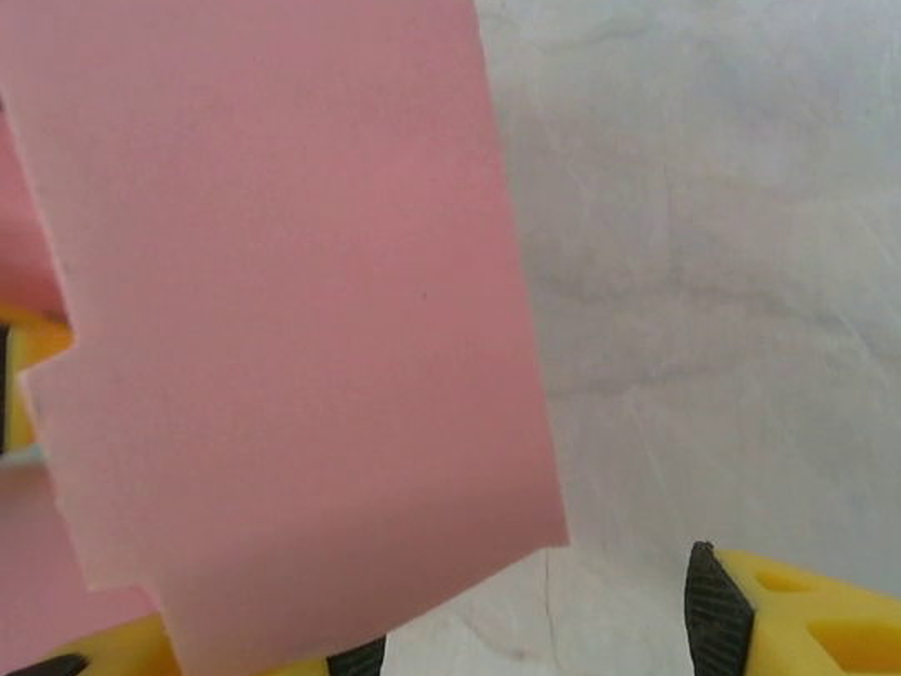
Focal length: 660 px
What does the arm have to do, in the gripper's frame, to bring its fingertips to the pink sheet located at 290,418, in centimeters? Answer: left by 2.4, then up by 3.8, then back by 1.5
